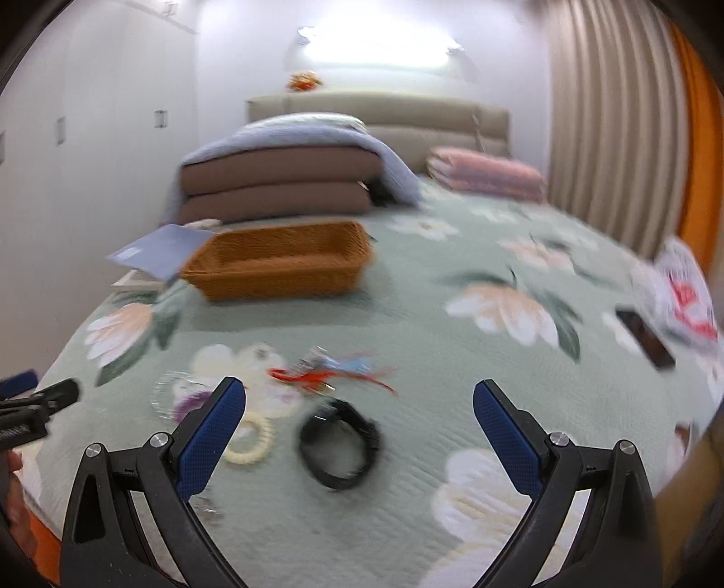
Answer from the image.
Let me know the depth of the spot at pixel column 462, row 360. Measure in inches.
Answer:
Depth: 11.4 in.
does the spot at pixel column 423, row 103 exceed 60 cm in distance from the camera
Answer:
Yep
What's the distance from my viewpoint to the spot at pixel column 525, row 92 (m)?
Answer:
Somewhere near 1.498 m.
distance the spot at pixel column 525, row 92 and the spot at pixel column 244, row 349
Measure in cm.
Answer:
Just about 261.8 cm.
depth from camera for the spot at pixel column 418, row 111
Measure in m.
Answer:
Roughly 1.526 m from the viewpoint.
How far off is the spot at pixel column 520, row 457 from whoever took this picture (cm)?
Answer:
The spot at pixel column 520, row 457 sits about 6.6 cm away.
